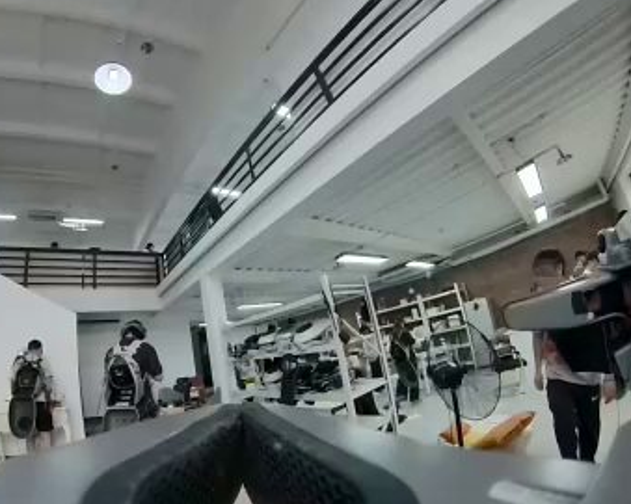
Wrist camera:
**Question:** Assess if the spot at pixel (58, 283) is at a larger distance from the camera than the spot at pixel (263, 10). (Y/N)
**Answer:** Y.

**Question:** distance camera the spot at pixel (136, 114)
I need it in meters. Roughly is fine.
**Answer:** 4.7 m.

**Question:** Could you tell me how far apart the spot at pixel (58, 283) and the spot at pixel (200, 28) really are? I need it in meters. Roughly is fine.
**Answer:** 5.3 m.

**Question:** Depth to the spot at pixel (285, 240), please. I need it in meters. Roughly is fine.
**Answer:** 3.9 m.

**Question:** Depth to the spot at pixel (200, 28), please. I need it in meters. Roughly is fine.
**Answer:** 3.7 m.

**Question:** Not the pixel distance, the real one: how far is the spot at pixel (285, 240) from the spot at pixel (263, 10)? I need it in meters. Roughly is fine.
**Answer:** 3.3 m.

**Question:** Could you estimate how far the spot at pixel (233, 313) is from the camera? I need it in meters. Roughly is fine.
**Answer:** 6.2 m.

